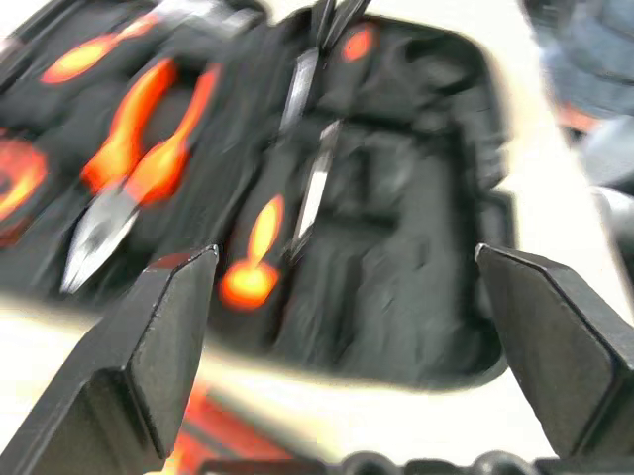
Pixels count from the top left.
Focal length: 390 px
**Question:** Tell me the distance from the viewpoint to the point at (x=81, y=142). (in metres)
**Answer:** Looks like 0.183 metres.

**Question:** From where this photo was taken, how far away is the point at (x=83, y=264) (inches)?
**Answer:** It's about 6.0 inches away.

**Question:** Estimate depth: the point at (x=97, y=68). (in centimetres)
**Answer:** The point at (x=97, y=68) sits about 20.3 centimetres away.

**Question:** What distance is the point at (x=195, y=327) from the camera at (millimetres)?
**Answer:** The point at (x=195, y=327) sits about 84 millimetres away.

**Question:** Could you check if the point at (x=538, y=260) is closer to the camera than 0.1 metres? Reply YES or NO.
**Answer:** YES

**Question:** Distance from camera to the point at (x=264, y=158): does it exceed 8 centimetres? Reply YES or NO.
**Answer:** YES

